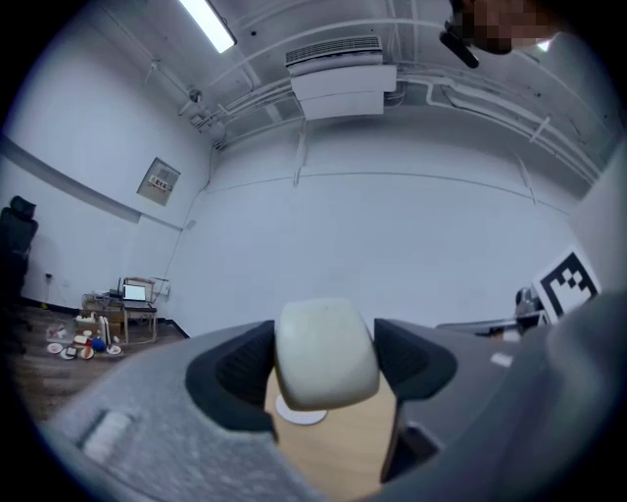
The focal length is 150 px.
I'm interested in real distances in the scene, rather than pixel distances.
dist pixel x=271, y=236 to pixel x=395, y=291? Round it. -> approximately 1.0 metres
What's the depth to pixel x=395, y=291? Round it. -> approximately 0.9 metres
How far is pixel x=291, y=174 located from pixel x=192, y=159? Round it. -> approximately 1.5 metres
depth check: pixel x=271, y=236 vs pixel x=192, y=159, which is farther -> pixel x=192, y=159
